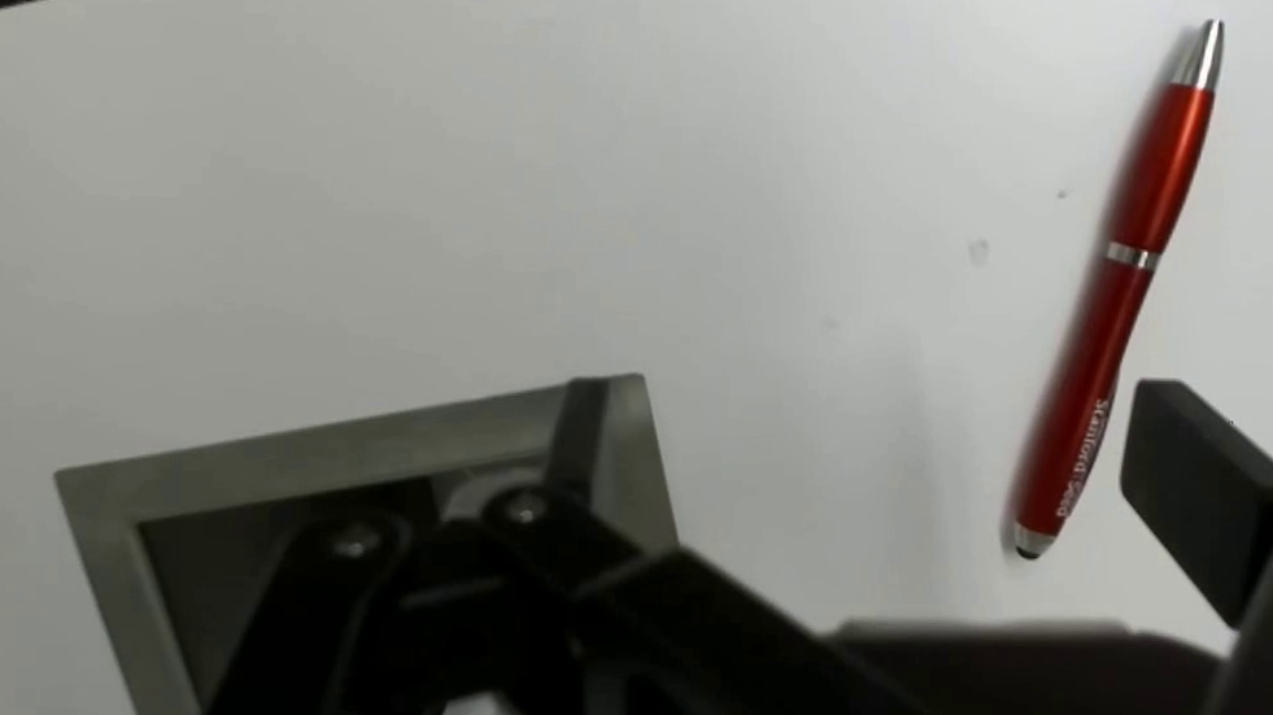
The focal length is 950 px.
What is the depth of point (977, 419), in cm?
24.4
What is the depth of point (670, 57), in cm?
22.8
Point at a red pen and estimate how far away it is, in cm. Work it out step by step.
Position in the image: (1115, 317)
Edge pixels: (1024, 557), (1212, 21)
Size in the image = sqrt((1212 - 1024)^2 + (557 - 21)^2) = 568 px
Actual size ≈ 13.8 cm
Distance from the camera = focal length * actual size / size in the image = 950 * 13.8 / 568 = 23.1 cm
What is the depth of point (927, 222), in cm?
23.3
